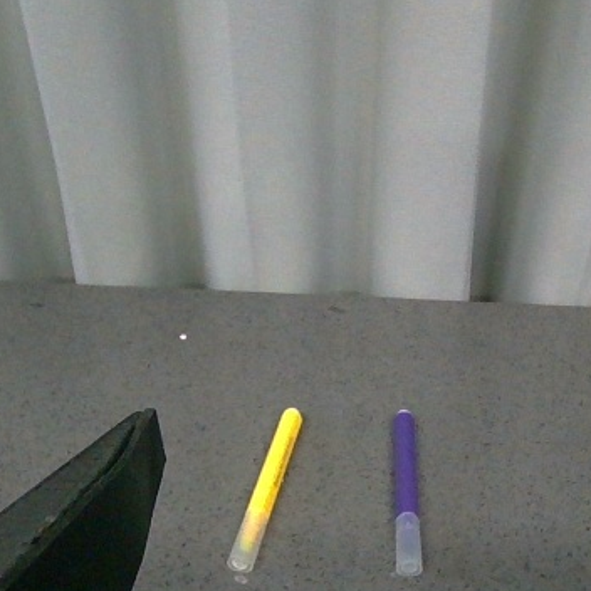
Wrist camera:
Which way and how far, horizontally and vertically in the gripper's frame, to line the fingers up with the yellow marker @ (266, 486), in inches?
To center the yellow marker @ (266, 486) on the tool axis, the gripper moves 2.9 in left and 10.0 in down.
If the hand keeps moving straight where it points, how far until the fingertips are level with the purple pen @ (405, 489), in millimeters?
Moving straight along its axis, the tool tip reaches the level of the purple pen @ (405, 489) after 240 mm.
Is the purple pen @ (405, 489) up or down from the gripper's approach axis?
To aim directly at the purple pen @ (405, 489), the end effector must shift, in its own frame, down.
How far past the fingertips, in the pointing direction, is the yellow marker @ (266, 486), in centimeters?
Along the tool axis, the yellow marker @ (266, 486) sits beyond the tool tip by 23.9 cm.
